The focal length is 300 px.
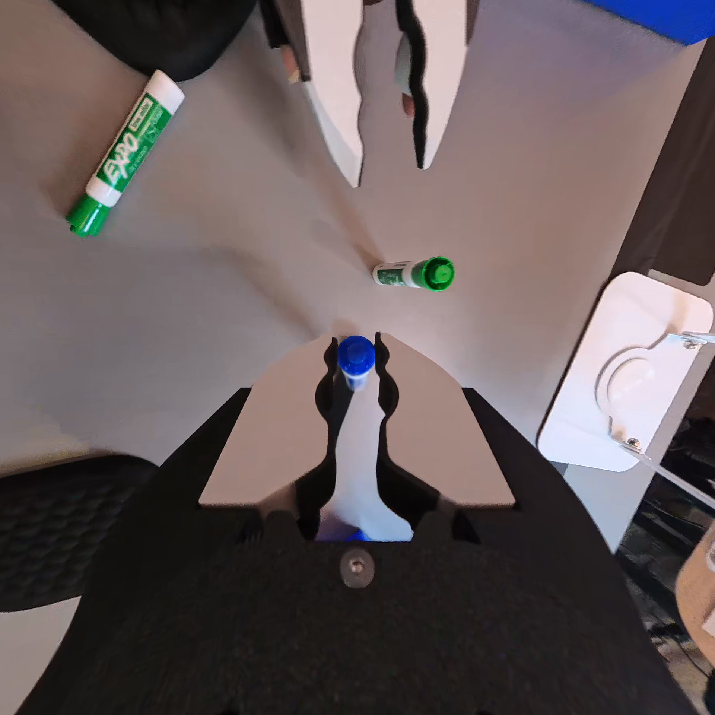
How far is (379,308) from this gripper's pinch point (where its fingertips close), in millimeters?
141

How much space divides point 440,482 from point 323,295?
0.222 m

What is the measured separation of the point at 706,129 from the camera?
0.293 metres

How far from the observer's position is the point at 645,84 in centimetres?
27.1

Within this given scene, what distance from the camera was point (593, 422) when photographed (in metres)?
0.360

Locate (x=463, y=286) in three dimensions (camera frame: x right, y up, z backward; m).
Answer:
(0.102, 0.068, -0.289)

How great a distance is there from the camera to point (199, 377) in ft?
0.868

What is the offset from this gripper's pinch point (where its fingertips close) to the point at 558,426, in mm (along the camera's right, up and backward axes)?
(236, -89, -207)

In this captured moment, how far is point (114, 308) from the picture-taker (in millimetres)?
238

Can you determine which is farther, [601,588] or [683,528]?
[683,528]

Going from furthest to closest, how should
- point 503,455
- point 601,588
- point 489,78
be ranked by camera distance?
point 489,78, point 503,455, point 601,588

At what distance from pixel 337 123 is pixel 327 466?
0.170 meters

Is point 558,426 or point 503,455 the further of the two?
point 558,426

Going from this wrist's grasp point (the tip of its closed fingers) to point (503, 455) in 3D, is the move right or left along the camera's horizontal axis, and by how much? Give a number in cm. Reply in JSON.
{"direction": "right", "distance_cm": 3.6}

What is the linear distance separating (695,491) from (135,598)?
416 mm

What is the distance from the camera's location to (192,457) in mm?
73

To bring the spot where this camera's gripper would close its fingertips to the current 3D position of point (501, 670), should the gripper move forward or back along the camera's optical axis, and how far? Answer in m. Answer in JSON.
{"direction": "back", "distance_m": 0.105}

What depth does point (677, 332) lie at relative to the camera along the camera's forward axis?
13.59 inches

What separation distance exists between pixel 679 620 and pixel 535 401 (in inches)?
17.52

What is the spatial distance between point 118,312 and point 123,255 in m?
0.045

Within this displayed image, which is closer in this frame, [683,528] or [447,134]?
[447,134]

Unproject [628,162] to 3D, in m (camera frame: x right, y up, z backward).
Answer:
(0.259, 0.186, -0.287)

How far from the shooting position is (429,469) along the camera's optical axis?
0.070 m

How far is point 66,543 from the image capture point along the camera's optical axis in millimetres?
261

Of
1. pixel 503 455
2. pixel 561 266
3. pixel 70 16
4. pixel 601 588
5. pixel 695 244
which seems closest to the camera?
pixel 601 588

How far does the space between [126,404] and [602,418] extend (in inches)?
19.90

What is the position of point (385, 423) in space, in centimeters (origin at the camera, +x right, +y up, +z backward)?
(0.8, -1.8, -8.2)
